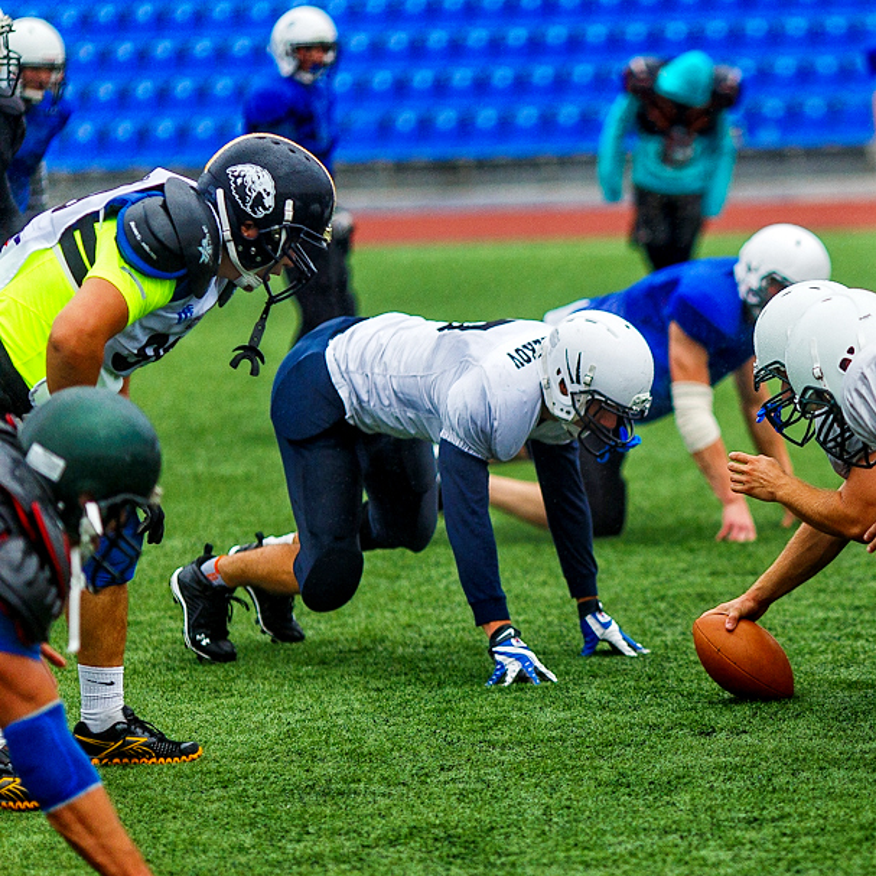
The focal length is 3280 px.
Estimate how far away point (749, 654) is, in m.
8.773
